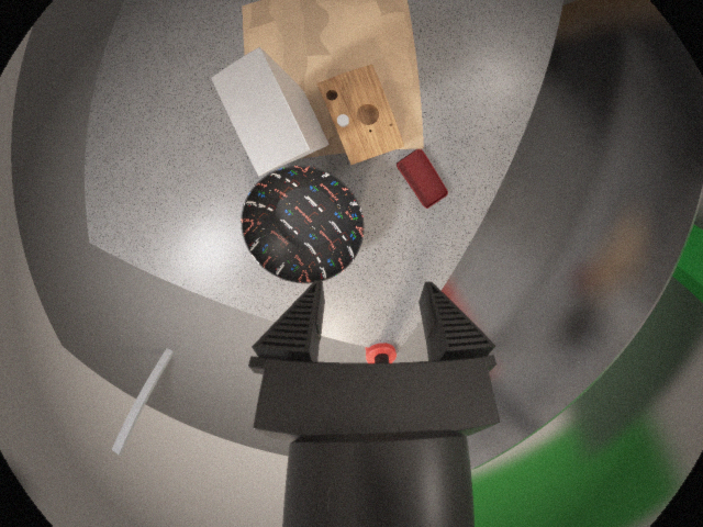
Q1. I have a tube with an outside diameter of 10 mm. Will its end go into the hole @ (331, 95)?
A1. yes

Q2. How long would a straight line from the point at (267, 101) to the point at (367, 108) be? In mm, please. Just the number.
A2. 257

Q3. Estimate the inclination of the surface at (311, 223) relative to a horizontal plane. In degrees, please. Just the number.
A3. 0

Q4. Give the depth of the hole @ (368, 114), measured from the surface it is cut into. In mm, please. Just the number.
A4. 17

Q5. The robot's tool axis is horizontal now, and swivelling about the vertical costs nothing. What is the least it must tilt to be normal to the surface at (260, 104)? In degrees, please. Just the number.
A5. 90

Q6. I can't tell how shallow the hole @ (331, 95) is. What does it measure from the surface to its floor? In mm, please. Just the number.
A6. 31

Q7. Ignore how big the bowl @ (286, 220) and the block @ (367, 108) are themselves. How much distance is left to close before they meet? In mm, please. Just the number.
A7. 37

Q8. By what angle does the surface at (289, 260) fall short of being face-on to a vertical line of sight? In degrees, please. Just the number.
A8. 49

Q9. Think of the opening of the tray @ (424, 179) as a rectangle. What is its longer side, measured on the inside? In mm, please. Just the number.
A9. 110

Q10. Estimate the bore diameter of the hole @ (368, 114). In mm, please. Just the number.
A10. 39

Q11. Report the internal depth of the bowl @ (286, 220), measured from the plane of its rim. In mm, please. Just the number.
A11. 67

